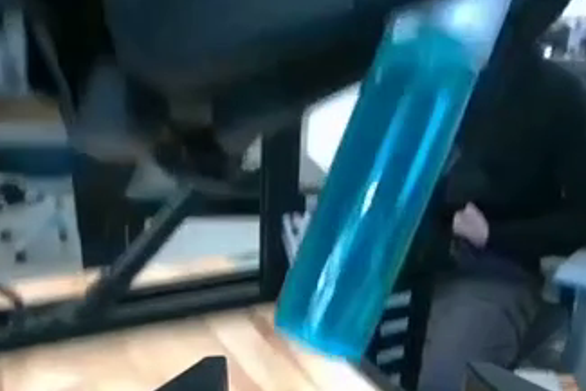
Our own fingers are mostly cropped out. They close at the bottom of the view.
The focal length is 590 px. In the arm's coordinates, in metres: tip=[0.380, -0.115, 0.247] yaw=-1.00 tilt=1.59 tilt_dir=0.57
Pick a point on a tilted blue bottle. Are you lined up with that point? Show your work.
Tilted blue bottle: pixel (397, 168)
Where the gripper would land, going straight down: below the image
Offset right in the image ~ 0.009 m
Offset up in the image ~ 0.017 m
Image right, in the arm's axes = (cos(yaw), sin(yaw)) = (cos(-1.00), sin(-1.00)) = (0.540, -0.841)
Image up, in the arm's axes = (-sin(yaw), cos(yaw)) = (0.841, 0.540)
Move = offset right * image right + offset up * image up = 0.009 * (0.540, -0.841) + 0.017 * (0.841, 0.540) = (0.019, 0.002) m
New position = tip + move = (0.380, -0.115) + (0.019, 0.002) = (0.399, -0.113) m
Distance to move = sqrt(0.019**2 + 0.002**2) = 0.019 m
Lined up (within 0.02 m)? 0.019 < 0.02, so yes
